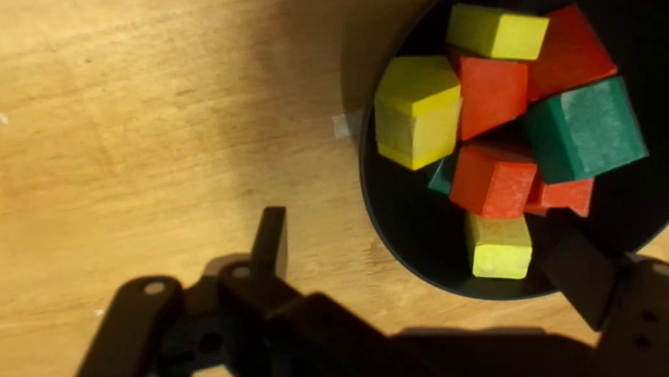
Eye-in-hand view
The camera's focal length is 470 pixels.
The distance between the lens and the dark-green block @ (603, 125) is 8.5 inches.
Of pixel (316, 317) and pixel (620, 16), the lower depth value goes to pixel (316, 317).
The depth at pixel (36, 57) is 9.1 inches.
Of the two, pixel (106, 159) and pixel (517, 98), the farther is pixel (106, 159).
From the lens, pixel (650, 149) is about 9.7 inches away.
The camera is separated from pixel (254, 64) by 9.6 inches.
